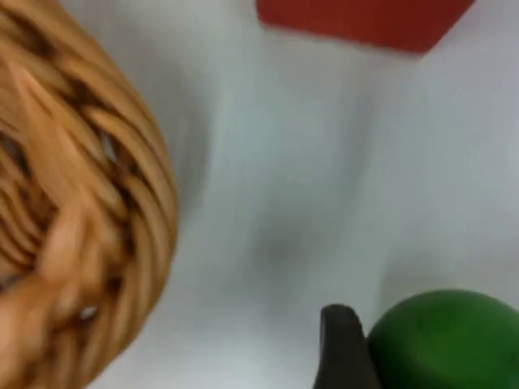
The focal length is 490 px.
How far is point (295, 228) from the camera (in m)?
0.15
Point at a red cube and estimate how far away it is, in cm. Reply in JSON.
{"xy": [365, 18], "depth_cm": 12.4}
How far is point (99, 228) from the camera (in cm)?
9.1
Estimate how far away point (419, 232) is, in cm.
14.5
